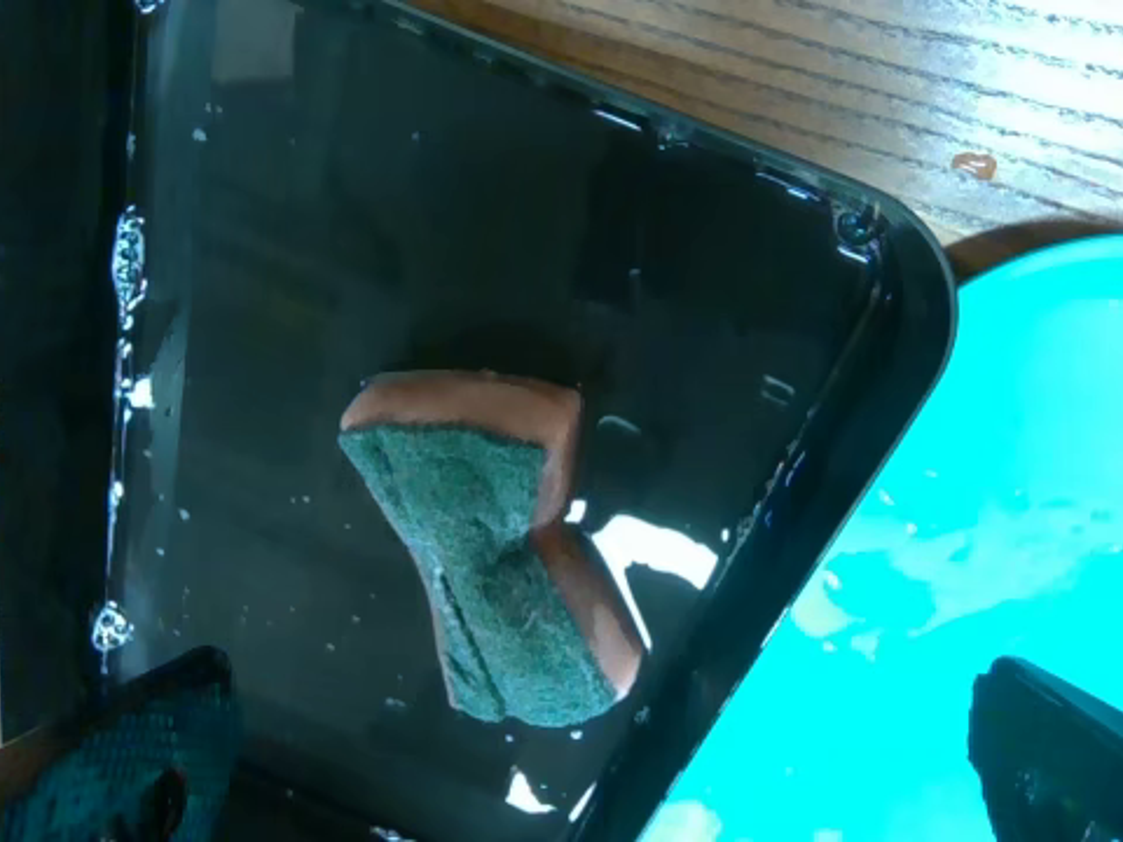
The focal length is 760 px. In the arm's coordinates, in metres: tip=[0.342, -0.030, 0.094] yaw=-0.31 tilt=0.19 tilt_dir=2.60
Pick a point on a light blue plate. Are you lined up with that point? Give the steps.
Light blue plate: at (1100, 527)
Going straight down, the gripper lands at: (677, 409)
Offset right in the picture: about 0.098 m
Offset up in the picture: about -0.020 m
Picture right, in the arm's axes = (cos(yaw), sin(yaw)) = (cos(-0.31), sin(-0.31)) = (0.952, -0.305)
Picture up, in the arm's axes = (-sin(yaw), cos(yaw)) = (0.305, 0.952)
Move = offset right * picture right + offset up * picture up = 0.098 * (0.952, -0.305) + (-0.020) * (0.305, 0.952) = (0.087, -0.049) m
Target = tip + move = (0.342, -0.030) + (0.087, -0.049) = (0.429, -0.079) m
Length of the move = sqrt(0.087^2 + (-0.049)^2) = 0.100 m
Lined up (within 0.02 m)? 0.100 >= 0.02, so no
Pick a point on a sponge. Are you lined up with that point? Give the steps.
Sponge: at (455, 440)
Going straight down, the gripper lands at: (677, 409)
Offset right in the picture: about -0.046 m
Offset up in the picture: about -0.001 m
Picture right, in the arm's axes = (cos(yaw), sin(yaw)) = (cos(-0.31), sin(-0.31)) = (0.952, -0.305)
Picture up, in the arm's axes = (-sin(yaw), cos(yaw)) = (0.305, 0.952)
Move = offset right * picture right + offset up * picture up = -0.046 * (0.952, -0.305) + (-0.001) * (0.305, 0.952) = (-0.044, 0.013) m
Target = tip + move = (0.342, -0.030) + (-0.044, 0.013) = (0.298, -0.017) m
Length of the move = sqrt((-0.044)^2 + 0.013^2) = 0.046 m
Lined up (within 0.02 m)? 0.046 >= 0.02, so no
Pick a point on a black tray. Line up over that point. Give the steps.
Black tray: at (373, 199)
Going straight down, the gripper lands at: (677, 409)
Offset right in the picture: about -0.073 m
Offset up in the picture: about 0.046 m
Picture right, in the arm's axes = (cos(yaw), sin(yaw)) = (cos(-0.31), sin(-0.31)) = (0.952, -0.305)
Picture up, in the arm's axes = (-sin(yaw), cos(yaw)) = (0.305, 0.952)
Move = offset right * picture right + offset up * picture up = -0.073 * (0.952, -0.305) + 0.046 * (0.305, 0.952) = (-0.055, 0.066) m
Target = tip + move = (0.342, -0.030) + (-0.055, 0.066) = (0.287, 0.036) m
Length of the move = sqrt((-0.055)^2 + 0.066^2) = 0.086 m
Lined up before the move (within 0.02 m)? 0.086 >= 0.02, so no
